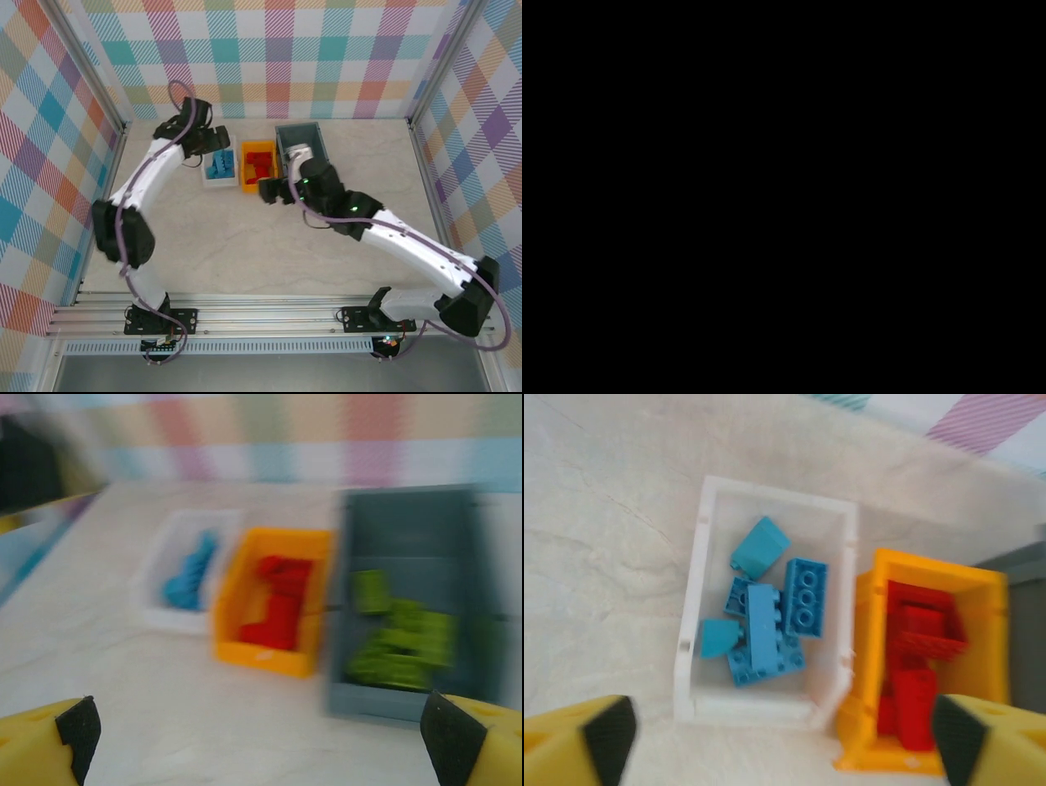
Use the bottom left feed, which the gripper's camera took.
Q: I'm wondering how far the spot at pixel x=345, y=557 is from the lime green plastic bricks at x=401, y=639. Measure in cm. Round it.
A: 11 cm
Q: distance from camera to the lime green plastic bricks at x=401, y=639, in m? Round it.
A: 0.36 m
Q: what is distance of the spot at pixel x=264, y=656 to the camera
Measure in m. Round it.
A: 0.38 m
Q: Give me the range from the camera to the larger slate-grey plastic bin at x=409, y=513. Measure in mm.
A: 398 mm
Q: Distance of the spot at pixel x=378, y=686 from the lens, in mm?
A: 347 mm
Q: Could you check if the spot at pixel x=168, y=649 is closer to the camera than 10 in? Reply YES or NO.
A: NO
